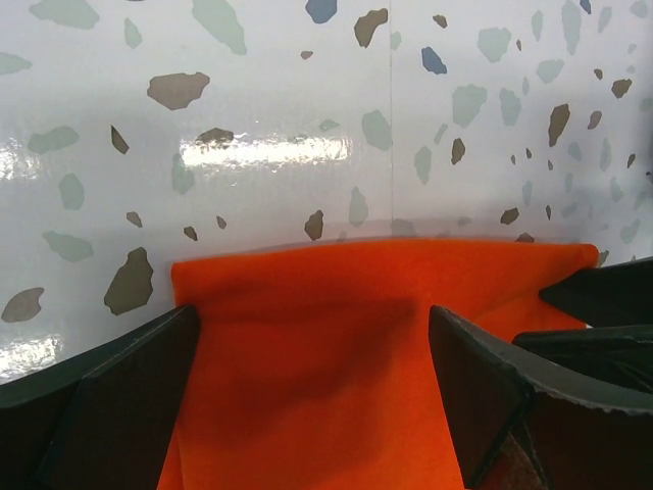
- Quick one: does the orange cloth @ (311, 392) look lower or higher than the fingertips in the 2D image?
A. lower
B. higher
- A. lower
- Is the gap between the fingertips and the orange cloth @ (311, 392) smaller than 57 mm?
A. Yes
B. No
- A. Yes
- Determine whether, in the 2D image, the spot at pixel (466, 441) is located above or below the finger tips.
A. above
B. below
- B. below
